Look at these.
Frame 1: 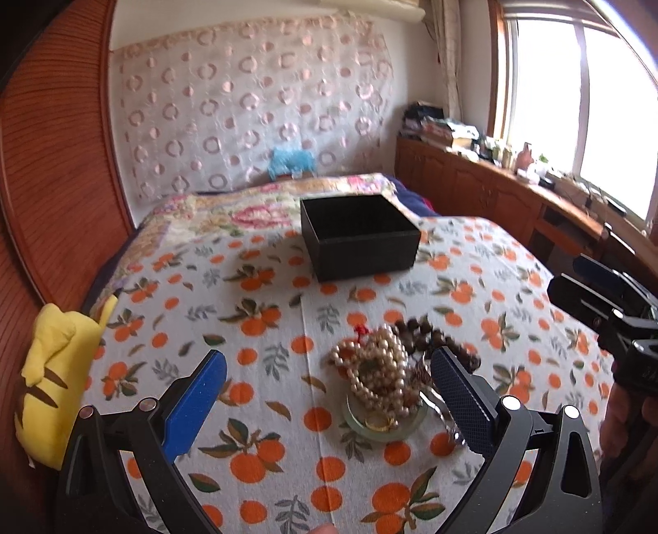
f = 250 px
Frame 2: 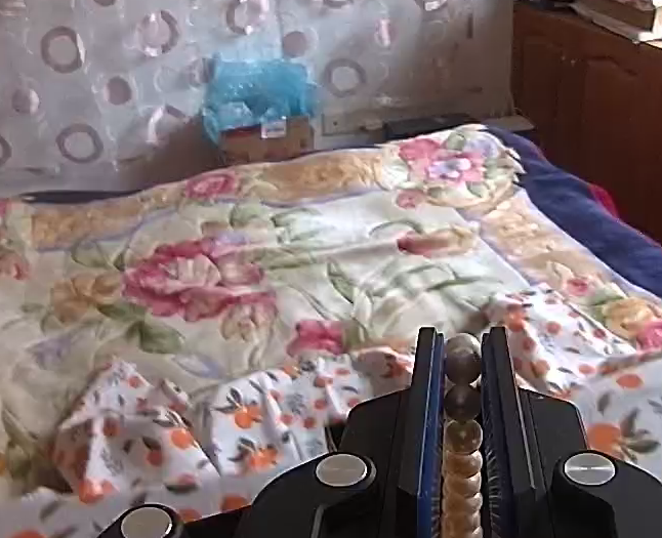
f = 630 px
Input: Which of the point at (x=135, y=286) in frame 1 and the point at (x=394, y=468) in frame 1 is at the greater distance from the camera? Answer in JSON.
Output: {"value": "point at (x=135, y=286) in frame 1"}
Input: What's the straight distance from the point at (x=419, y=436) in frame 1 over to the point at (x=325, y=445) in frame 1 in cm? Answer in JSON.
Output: {"value_cm": 7.3}
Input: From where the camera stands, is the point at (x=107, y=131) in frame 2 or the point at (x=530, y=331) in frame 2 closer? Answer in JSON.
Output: {"value": "point at (x=530, y=331) in frame 2"}
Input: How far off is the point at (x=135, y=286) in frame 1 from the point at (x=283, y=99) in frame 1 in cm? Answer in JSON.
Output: {"value_cm": 196.1}
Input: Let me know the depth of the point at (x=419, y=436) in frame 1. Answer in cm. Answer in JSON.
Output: {"value_cm": 16.0}
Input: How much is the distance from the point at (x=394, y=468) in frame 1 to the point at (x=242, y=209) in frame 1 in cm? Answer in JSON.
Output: {"value_cm": 123.6}
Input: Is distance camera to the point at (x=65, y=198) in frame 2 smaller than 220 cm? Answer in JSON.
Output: {"value": true}
